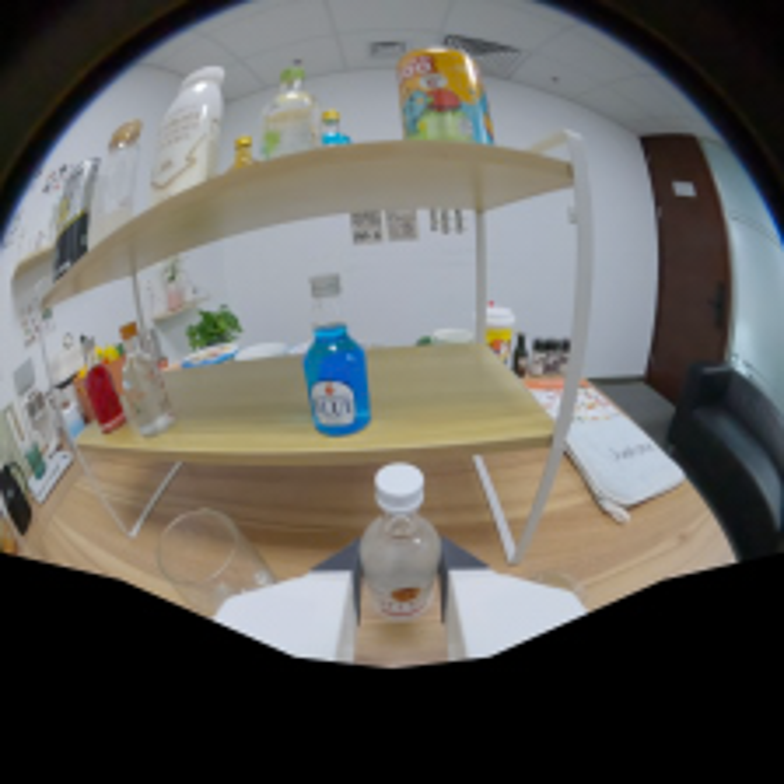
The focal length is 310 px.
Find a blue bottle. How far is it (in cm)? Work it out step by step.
Position in the image: (337, 369)
Endpoints: (327, 278), (342, 435)
Size in the image = √((342 - 327)² + (435 - 278)²) = 158 px
True size ≈ 9.6 cm
Distance = focal length · true size / size in the image = 310 · 9.6 / 158 = 18.8 cm
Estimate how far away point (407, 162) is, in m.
0.121
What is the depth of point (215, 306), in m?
1.721
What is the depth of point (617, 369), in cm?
217.1
